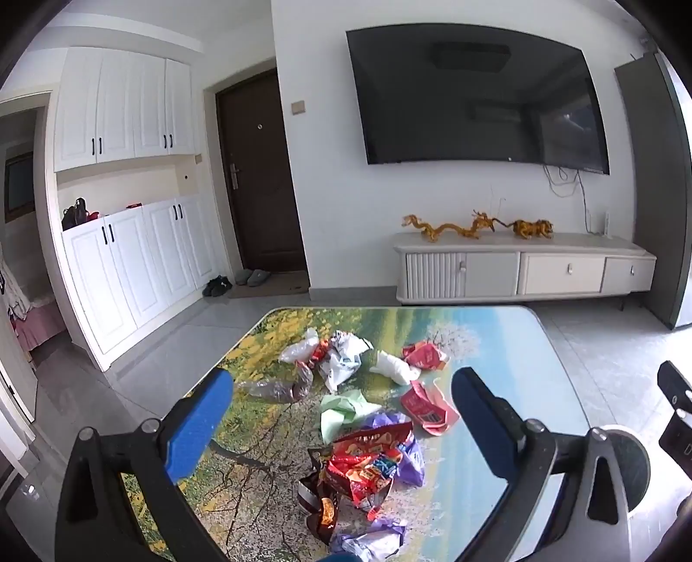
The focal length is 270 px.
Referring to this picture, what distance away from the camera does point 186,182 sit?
214.4cm

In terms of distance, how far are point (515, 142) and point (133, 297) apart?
2616 millimetres

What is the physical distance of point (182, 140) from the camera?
1.823 m

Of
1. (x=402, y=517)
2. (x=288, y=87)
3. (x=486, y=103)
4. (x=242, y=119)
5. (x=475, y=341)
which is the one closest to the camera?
(x=402, y=517)

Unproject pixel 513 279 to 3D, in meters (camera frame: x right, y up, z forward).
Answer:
(0.834, 0.014, 1.139)

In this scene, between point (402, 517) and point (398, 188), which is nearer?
point (402, 517)

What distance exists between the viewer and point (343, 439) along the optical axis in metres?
0.223

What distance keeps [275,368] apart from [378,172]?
1260mm

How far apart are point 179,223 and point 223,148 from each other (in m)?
0.889

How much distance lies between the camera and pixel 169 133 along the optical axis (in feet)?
5.453

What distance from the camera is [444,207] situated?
1352 mm

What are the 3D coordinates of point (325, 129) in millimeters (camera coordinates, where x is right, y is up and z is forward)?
(-115, 884, 1379)

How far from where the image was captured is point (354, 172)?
56.11 inches

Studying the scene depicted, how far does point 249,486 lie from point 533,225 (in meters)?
1.551

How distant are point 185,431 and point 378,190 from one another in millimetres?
1486

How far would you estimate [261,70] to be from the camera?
1.770 meters

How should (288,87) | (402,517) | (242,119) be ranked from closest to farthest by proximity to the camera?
(402,517), (288,87), (242,119)

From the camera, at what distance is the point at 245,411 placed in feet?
1.044

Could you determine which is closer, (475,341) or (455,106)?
(475,341)

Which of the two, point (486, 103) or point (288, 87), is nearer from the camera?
point (486, 103)

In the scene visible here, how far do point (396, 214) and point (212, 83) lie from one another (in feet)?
7.102

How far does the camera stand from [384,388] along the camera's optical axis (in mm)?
338

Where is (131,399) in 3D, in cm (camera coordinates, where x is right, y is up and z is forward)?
(-115.7, -62.5, 98.2)
